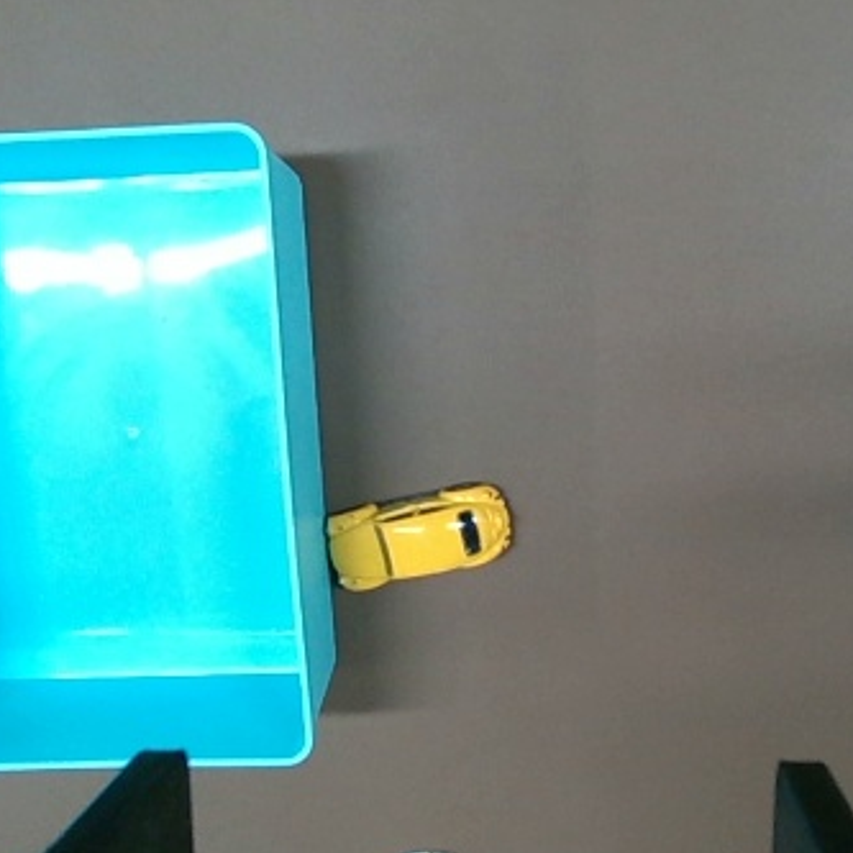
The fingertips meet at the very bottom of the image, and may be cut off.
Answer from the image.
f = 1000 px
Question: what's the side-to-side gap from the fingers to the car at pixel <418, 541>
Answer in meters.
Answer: 0.06 meters left or so.

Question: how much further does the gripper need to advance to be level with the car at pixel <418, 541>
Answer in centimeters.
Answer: The car at pixel <418, 541> is 40 centimeters ahead.

